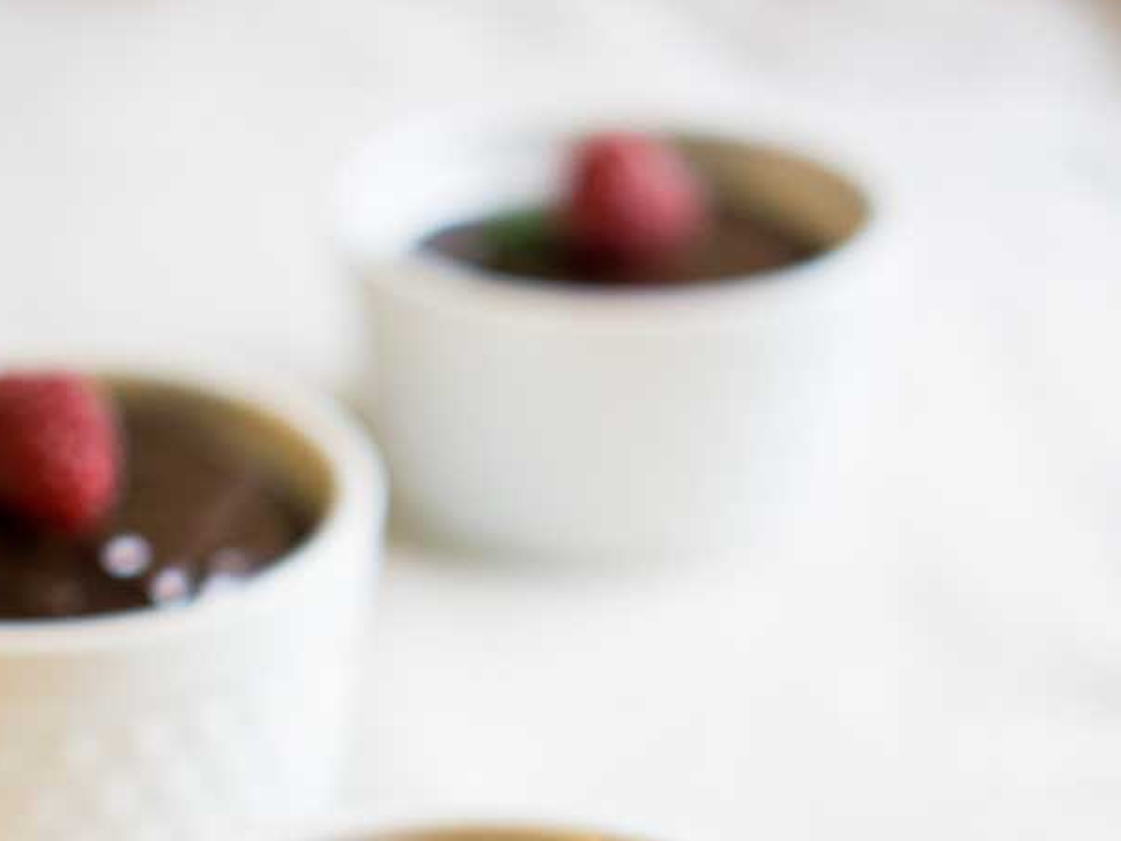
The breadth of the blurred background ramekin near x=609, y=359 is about 82 mm.
